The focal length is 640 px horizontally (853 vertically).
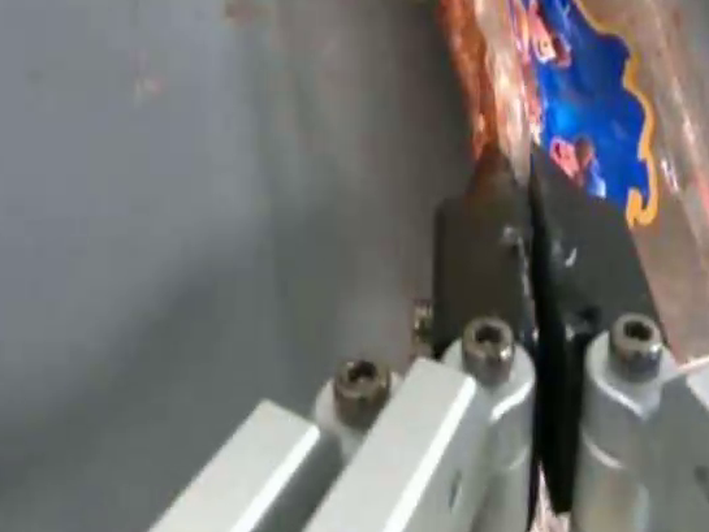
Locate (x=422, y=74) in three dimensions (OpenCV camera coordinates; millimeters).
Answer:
(17, -37, 156)

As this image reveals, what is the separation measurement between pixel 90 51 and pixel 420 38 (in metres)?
0.077

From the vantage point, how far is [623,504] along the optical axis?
0.299 ft

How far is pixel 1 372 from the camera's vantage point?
0.101 meters

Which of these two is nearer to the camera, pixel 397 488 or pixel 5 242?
pixel 397 488

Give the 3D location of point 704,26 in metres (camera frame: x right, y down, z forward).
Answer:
(0.152, -0.078, 0.245)

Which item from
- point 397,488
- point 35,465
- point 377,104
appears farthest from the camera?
point 377,104

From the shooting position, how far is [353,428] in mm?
91

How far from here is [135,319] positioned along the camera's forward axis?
111mm

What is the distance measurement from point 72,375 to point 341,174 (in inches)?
2.28

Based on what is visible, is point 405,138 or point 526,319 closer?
point 526,319

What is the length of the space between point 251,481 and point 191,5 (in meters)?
0.083

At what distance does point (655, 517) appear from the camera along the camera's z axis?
0.287 ft

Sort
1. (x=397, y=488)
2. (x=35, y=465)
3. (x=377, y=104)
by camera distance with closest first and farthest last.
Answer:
(x=397, y=488) → (x=35, y=465) → (x=377, y=104)

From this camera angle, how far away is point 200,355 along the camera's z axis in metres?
0.113

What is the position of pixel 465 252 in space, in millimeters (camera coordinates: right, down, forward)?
(20, -2, 108)

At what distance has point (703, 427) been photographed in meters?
0.073

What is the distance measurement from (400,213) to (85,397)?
2.62 inches

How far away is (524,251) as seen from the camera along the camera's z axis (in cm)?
10.7

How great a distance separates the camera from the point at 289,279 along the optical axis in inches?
4.89

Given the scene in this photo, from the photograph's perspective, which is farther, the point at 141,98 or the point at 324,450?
the point at 141,98
